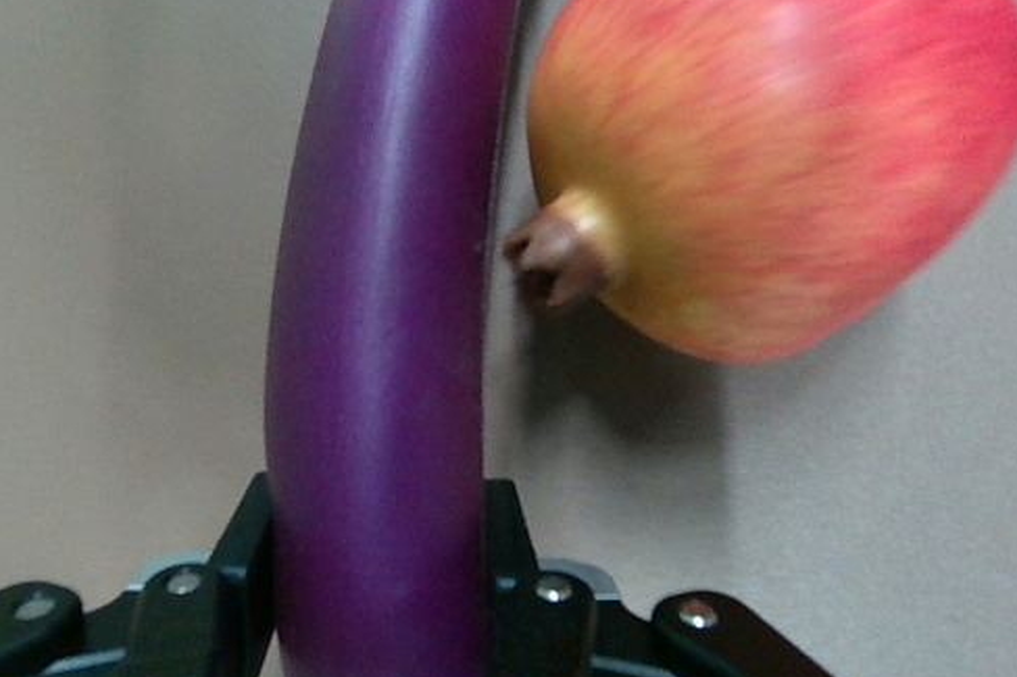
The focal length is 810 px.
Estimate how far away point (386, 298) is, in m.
0.12
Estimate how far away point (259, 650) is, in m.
0.13
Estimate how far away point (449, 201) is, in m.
0.12
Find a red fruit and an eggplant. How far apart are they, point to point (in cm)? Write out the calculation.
Red fruit: pixel (786, 126), depth: about 10.4 cm
Eggplant: pixel (388, 261), depth: about 11.6 cm
Gap in the image plane: about 5.5 cm
Depth gap = 11.6 - 10.4 = 1.2 cm
Straight-line distance = sqrt(gap in the image plane^2 + depth gap^2) = sqrt(5.5^2 + 1.2^2) = 5.6 cm
